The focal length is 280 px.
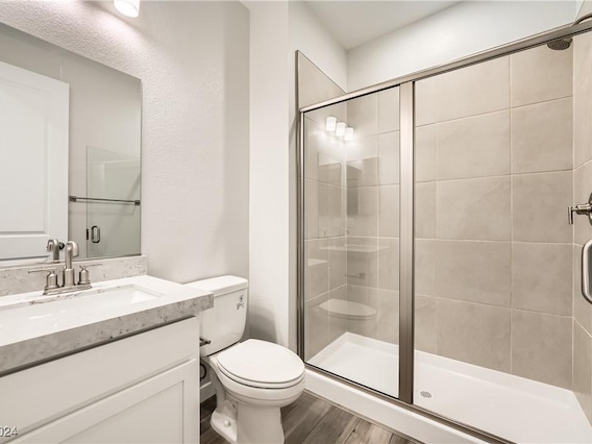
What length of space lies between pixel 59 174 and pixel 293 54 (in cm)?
150

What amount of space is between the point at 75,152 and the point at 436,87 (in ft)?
7.05

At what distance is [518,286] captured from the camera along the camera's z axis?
1795 mm

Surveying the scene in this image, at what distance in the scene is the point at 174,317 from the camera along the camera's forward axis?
0.93m

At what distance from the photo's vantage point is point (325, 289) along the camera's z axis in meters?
2.06

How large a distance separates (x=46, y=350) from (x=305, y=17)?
2.29 metres

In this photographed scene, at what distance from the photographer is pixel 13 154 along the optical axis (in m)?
1.00

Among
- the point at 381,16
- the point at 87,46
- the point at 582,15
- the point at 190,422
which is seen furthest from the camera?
the point at 381,16

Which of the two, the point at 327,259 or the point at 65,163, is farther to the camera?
the point at 327,259

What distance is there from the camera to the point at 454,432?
1.34m

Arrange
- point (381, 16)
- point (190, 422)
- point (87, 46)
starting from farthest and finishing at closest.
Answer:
point (381, 16), point (87, 46), point (190, 422)

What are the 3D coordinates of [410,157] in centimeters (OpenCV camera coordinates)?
(62, -35, 154)

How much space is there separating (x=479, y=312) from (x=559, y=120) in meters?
1.26

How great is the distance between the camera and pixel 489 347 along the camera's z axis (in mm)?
1883

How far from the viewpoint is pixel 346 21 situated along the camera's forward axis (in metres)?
2.17

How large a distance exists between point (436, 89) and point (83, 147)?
2.11 meters

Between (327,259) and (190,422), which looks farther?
(327,259)

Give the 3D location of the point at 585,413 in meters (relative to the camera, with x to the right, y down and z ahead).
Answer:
(1.52, 1.01, 1.51)

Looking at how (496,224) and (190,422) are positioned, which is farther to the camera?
(496,224)

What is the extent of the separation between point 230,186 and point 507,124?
5.89ft

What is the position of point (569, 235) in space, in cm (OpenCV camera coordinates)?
(158, 8, 165)

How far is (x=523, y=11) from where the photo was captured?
1.83 meters

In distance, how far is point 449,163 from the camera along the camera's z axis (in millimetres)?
1995
